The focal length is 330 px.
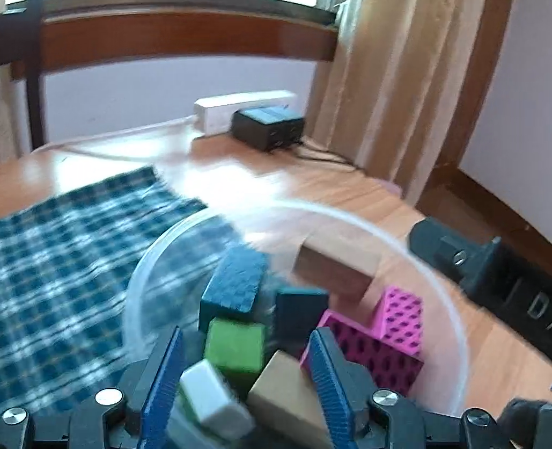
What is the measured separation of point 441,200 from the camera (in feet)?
7.253

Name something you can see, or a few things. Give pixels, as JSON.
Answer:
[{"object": "clear plastic bowl", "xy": [441, 331]}]

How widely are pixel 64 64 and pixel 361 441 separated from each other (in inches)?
30.27

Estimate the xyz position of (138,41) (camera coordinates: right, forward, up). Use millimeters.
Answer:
(-293, 609, 416)

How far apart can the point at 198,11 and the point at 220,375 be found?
779 millimetres

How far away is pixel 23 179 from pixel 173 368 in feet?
1.135

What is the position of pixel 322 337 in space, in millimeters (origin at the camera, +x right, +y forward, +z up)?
(16, 105, -37)

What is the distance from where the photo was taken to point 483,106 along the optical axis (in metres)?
2.042

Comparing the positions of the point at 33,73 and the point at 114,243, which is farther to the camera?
the point at 33,73

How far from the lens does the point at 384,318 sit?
202mm

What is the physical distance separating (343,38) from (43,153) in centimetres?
86.5

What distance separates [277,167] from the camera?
0.406 m

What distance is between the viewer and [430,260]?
12.8 centimetres

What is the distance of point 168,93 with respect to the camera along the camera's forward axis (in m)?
0.734

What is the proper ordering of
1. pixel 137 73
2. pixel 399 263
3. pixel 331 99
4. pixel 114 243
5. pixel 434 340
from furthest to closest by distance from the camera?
pixel 331 99 > pixel 137 73 > pixel 399 263 > pixel 114 243 > pixel 434 340

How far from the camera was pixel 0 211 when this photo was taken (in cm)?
24.8

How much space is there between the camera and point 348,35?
0.849 m

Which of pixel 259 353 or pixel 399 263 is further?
pixel 399 263
